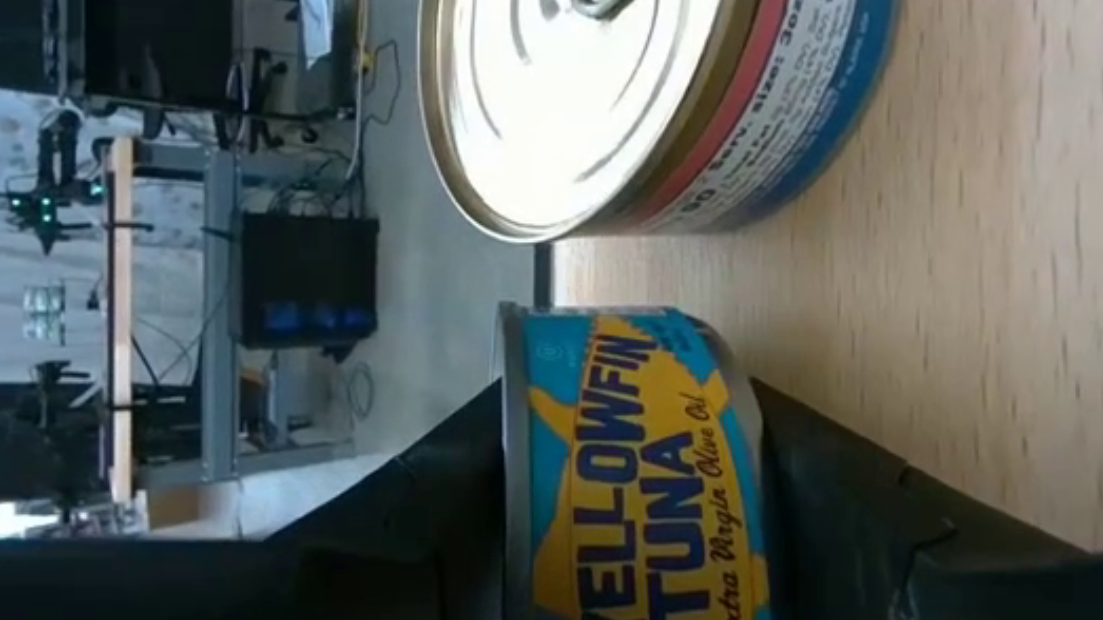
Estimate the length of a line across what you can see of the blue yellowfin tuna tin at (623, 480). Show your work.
True span ≈ 3.0 cm
Endpoints: (508, 481), (765, 480)
Span in pixels = sqrt((765 - 508)^2 + (481 - 480)^2) = 257 px
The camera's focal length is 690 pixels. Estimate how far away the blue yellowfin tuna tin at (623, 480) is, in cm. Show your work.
Distance from the camera = focal length * true span / span in pixels = 690 * 3.0 / 257 = 8.1 cm
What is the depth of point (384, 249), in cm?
243.2
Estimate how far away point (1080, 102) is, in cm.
8.2
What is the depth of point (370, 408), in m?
2.58
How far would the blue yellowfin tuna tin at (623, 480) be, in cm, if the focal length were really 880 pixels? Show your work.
Distance from the camera = focal length * true span / span in pixels = 880 * 3.0 / 257 = 10.3 cm
